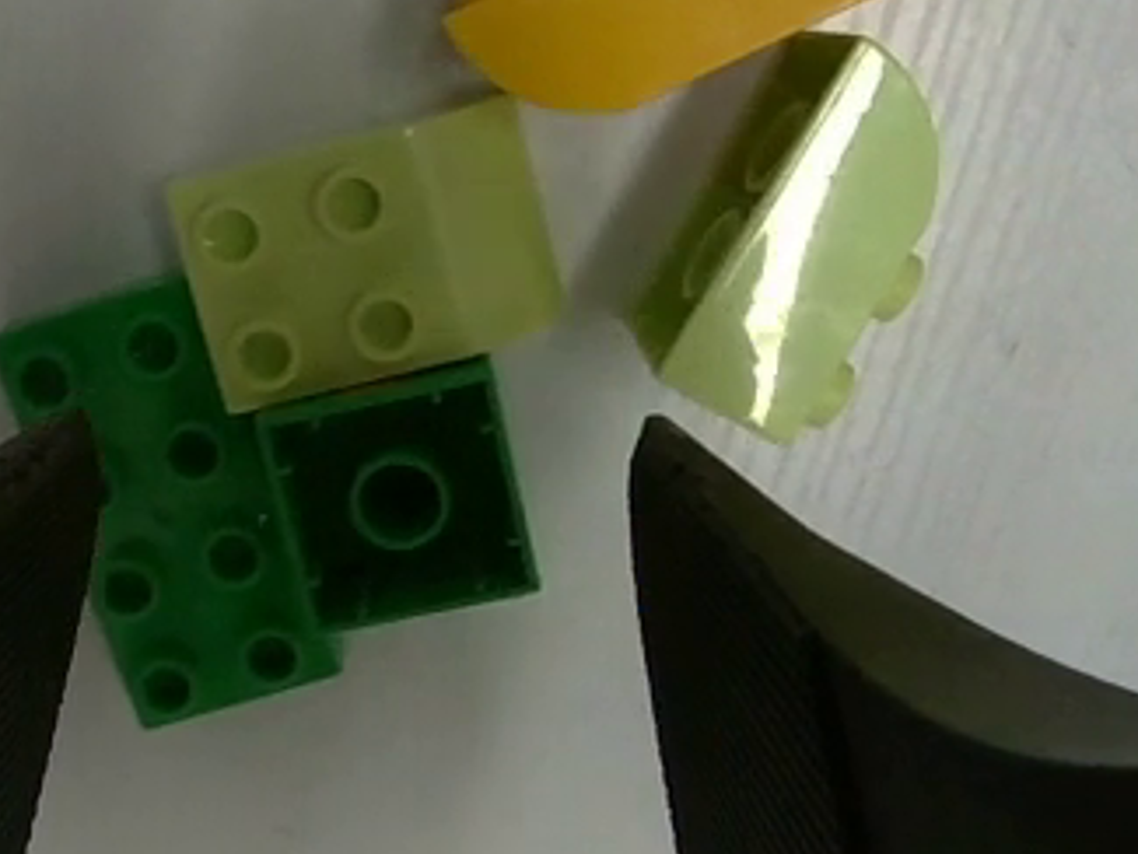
Input: Is the width of the small green square brick at (379, 257) under 0.048 m? Reply YES or NO.
Output: YES
Input: From the camera's view, to reach the lime rounded brick at (789, 257), which way must the small green square brick at (379, 257) travel horizontally?
Output: right
